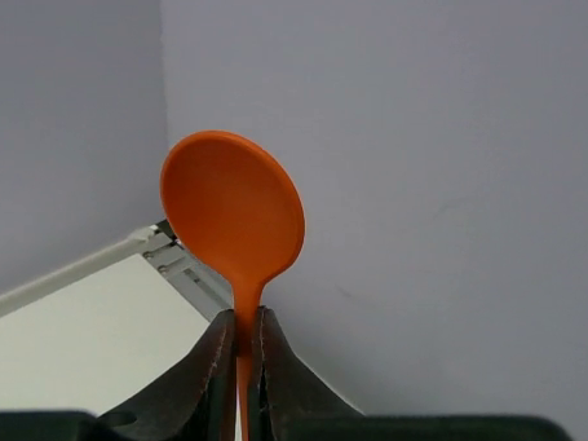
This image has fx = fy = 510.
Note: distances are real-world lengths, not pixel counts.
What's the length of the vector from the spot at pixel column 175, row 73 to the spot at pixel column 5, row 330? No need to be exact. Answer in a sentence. My estimate is 0.29 m.
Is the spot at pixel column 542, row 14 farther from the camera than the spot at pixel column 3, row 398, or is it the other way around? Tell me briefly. The spot at pixel column 3, row 398, by depth.
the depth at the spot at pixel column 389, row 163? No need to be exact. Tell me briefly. 0.34 m, roughly.
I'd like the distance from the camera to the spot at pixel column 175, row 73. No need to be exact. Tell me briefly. Depth: 0.49 m.
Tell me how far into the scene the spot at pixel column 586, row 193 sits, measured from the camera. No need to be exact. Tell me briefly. Looks like 0.26 m.
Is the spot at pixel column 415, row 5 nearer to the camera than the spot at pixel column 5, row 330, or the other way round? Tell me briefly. Closer: the spot at pixel column 415, row 5
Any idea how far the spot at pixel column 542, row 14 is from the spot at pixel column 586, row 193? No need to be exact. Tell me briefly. roughly 0.09 m
